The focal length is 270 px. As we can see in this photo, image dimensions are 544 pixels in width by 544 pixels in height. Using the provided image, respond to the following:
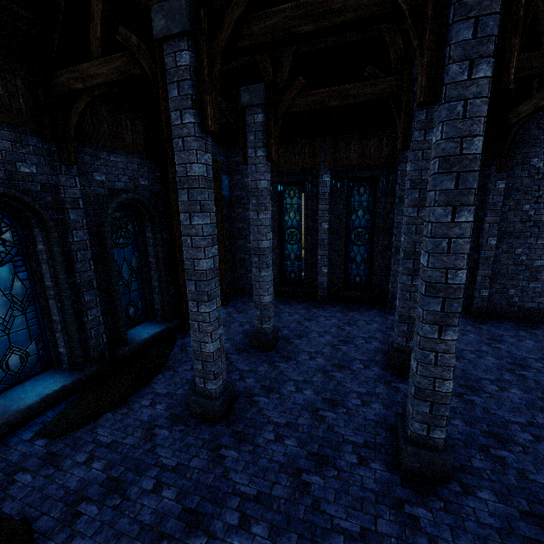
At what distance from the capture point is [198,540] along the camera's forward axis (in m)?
3.57

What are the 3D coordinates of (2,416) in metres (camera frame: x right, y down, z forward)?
(-4.96, 2.66, 5.02)

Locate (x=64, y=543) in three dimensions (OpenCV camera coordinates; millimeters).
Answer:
(-2725, 3561, 3566)

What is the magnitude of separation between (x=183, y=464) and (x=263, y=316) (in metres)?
4.24

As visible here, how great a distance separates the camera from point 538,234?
938 cm

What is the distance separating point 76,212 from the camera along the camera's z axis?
629 centimetres

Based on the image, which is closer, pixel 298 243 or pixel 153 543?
pixel 153 543

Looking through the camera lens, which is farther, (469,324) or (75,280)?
(469,324)

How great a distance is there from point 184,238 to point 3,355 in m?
4.55

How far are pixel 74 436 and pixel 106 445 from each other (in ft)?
2.65

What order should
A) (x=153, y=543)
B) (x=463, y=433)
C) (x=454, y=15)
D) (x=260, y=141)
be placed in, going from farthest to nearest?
(x=260, y=141), (x=463, y=433), (x=153, y=543), (x=454, y=15)

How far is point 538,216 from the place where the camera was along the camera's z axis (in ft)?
30.4

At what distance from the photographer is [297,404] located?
237 inches

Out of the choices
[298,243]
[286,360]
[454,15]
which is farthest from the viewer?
[298,243]

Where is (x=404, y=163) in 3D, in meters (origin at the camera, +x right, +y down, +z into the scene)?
(4.97, -4.07, 10.23)

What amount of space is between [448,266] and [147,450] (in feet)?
19.1

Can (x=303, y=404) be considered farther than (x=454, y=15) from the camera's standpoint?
Yes

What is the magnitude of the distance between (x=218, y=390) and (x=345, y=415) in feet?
8.83

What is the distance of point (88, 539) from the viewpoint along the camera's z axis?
3607 mm

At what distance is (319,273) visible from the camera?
1224 cm

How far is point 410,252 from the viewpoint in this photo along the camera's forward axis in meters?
6.50

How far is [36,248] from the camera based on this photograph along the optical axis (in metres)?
5.87

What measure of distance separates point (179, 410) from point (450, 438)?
5.39m
